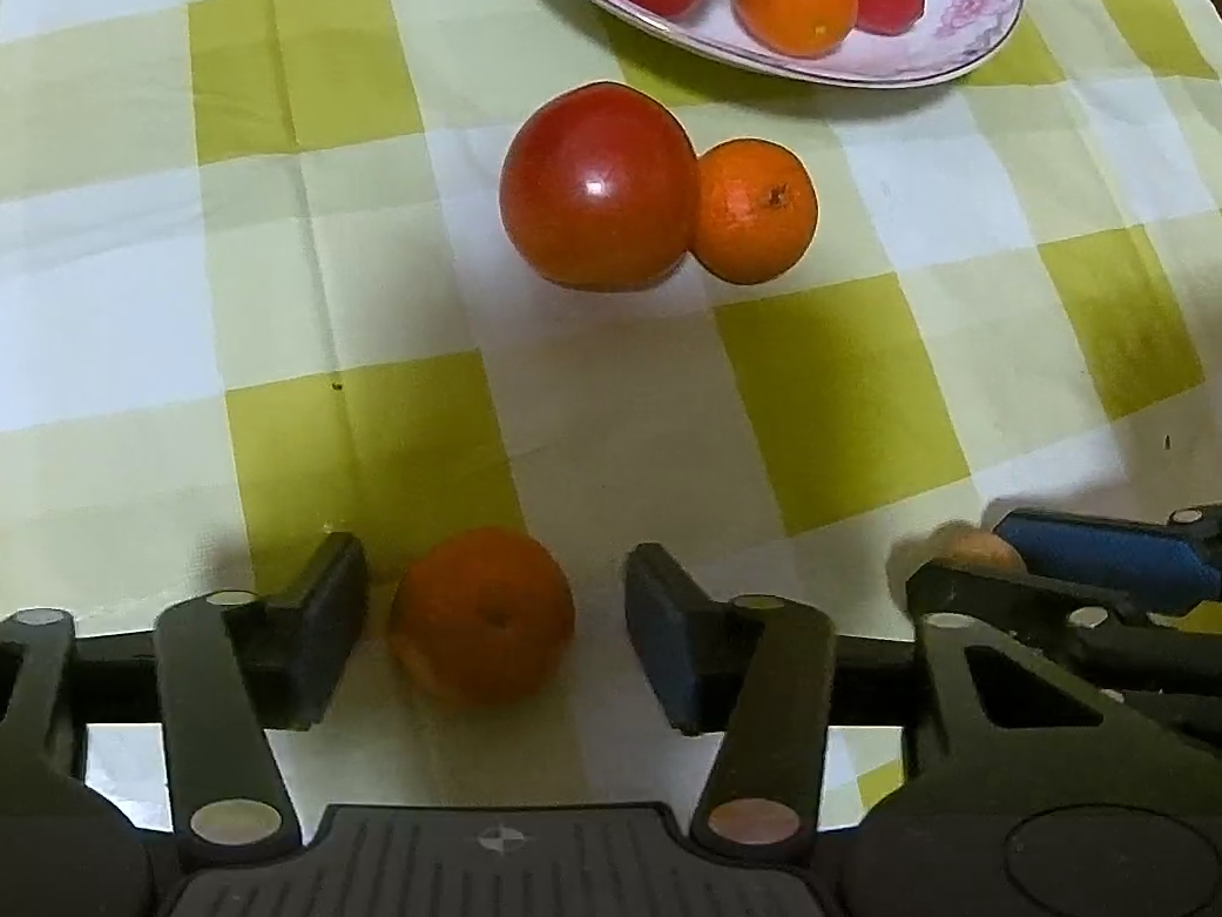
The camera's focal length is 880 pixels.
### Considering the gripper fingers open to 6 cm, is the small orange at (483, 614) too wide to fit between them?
no

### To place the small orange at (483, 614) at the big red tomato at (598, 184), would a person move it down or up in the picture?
up

